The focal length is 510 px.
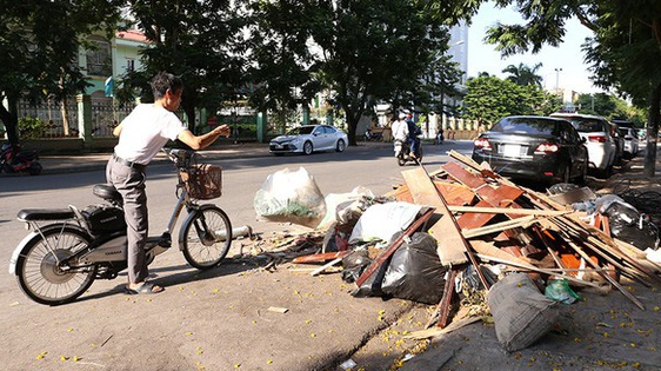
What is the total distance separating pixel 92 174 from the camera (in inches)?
585

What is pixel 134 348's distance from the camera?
3.44 m

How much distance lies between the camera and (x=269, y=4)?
27201 mm

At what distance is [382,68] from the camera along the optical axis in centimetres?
3156

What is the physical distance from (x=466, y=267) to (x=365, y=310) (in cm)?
97

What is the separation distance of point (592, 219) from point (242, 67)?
2294cm

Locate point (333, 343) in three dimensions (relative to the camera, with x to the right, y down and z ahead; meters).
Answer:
(0.02, 1.11, 3.59)

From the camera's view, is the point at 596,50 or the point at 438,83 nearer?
the point at 596,50

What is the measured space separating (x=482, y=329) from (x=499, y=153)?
282 inches

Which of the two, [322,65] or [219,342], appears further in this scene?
[322,65]

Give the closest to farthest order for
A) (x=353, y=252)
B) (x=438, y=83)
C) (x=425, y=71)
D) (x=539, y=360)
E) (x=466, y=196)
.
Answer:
1. (x=539, y=360)
2. (x=353, y=252)
3. (x=466, y=196)
4. (x=425, y=71)
5. (x=438, y=83)

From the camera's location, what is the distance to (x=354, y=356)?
349 cm

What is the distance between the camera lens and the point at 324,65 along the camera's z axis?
3181 centimetres

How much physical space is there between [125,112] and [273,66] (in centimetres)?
777

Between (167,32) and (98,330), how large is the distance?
2252 cm

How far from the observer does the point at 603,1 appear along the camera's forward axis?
6684 millimetres

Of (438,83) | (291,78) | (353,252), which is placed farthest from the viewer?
(438,83)

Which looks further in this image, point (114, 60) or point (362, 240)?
point (114, 60)

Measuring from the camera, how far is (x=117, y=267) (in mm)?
4450

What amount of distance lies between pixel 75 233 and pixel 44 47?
17509 mm

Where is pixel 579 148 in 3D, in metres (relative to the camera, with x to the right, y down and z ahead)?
(5.34, -0.78, 10.79)

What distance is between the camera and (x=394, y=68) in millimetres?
31745

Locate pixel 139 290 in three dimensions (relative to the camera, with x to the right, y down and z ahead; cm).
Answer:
(-163, 90, 441)
